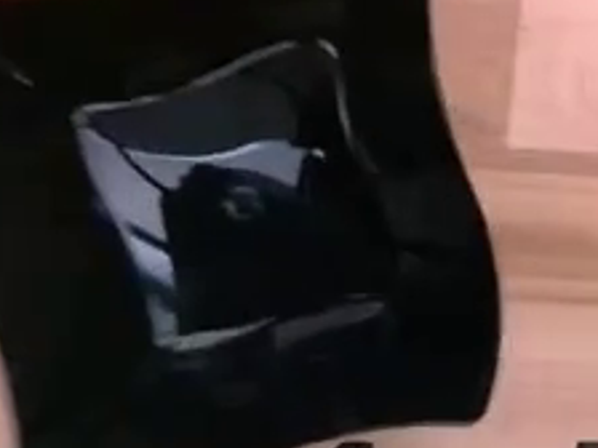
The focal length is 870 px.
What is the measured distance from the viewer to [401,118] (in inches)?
6.90

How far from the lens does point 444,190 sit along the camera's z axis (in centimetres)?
17.6

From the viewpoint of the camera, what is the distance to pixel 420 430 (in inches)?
7.09

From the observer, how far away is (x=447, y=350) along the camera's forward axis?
17.8 centimetres

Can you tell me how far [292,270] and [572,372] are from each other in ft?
0.206

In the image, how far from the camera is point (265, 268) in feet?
0.591

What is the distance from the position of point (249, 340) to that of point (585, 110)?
0.083m

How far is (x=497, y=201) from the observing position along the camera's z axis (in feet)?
0.573

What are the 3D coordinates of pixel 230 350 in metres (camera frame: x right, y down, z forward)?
(-0.014, 0.027, 0.182)

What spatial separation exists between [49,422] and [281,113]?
8.2 cm

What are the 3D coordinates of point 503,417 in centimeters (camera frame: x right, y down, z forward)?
(4.4, 4.1, 17.8)

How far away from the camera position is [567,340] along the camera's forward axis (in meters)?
0.176

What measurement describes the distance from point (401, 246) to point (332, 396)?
35 millimetres

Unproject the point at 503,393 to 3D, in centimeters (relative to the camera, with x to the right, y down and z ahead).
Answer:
(4.4, 3.6, 17.8)

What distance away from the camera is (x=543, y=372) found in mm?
177

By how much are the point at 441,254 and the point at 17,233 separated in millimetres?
86

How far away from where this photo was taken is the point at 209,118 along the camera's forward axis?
178mm
